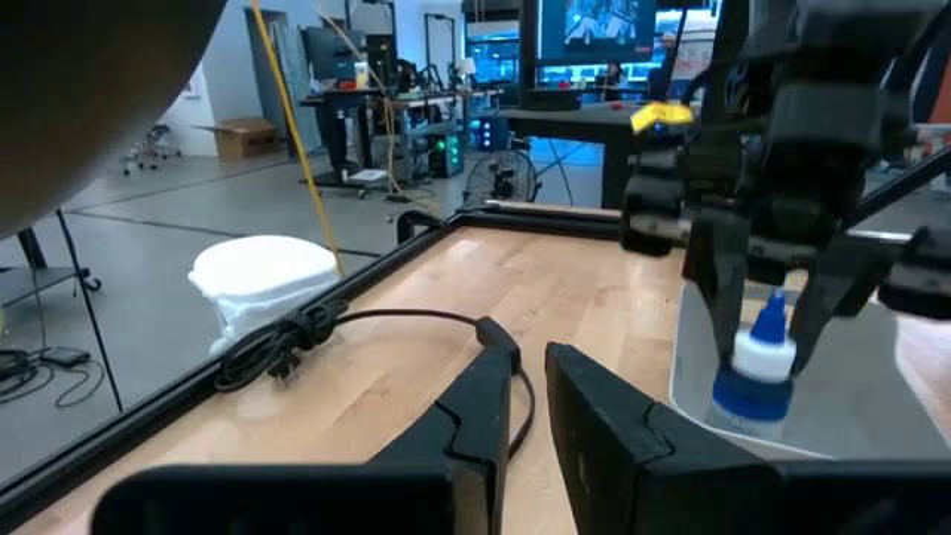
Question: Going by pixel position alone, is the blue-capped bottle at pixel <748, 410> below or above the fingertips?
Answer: below

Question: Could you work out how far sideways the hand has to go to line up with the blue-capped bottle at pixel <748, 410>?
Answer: right: 12.5 cm

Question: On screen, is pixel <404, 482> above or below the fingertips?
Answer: below

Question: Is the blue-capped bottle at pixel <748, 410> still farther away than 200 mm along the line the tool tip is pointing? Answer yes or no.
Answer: no

